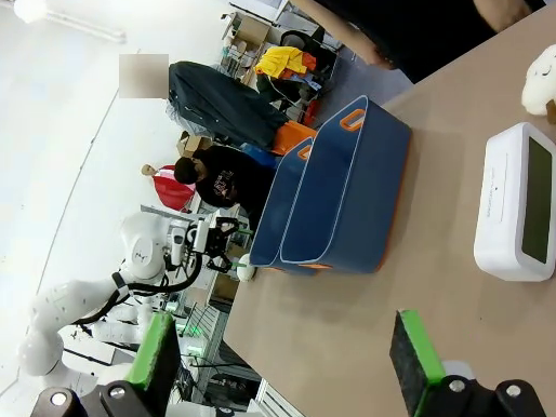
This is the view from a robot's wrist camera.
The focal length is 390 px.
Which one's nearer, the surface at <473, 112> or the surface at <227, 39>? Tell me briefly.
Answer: Going with the surface at <473, 112>.
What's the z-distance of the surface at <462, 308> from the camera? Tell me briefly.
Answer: Estimated at 1.3 feet.
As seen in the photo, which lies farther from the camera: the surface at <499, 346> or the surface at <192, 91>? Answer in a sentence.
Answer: The surface at <192, 91> is farther.
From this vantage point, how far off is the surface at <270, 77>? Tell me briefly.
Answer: Estimated at 13.1 feet.
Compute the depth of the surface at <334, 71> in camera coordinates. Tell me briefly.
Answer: Close to 13.4 feet.
